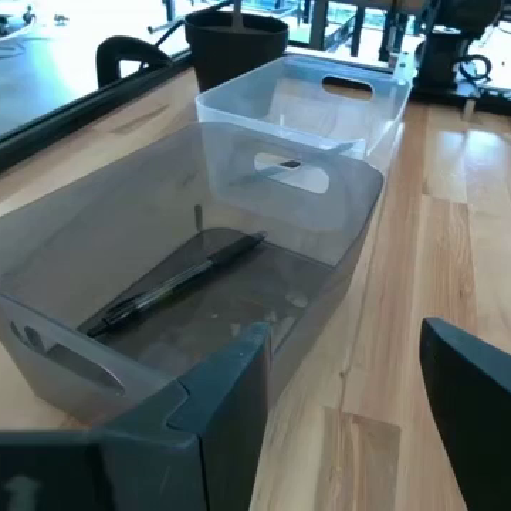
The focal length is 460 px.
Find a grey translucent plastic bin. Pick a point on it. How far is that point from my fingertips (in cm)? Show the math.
Where the fingertips would meet: pixel (343, 340), depth ~ 11.0 cm
Grey translucent plastic bin: pixel (222, 182), depth ~ 34.4 cm
Forward = object depth - fingertip depth = 34.4 - 11.0 = 23.4 cm
Right of the fingertips ~ -6.9 cm
Down from the fingertips ~ -7.7 cm
Straight-line distance = sqrt(forward**2 + right**2 + down**2) = sqrt(23.4**2 + (-6.9)**2 + (-7.7)**2) = 25.6 cm
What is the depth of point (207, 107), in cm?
33.7
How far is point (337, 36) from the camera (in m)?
2.659
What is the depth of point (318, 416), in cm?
23.6
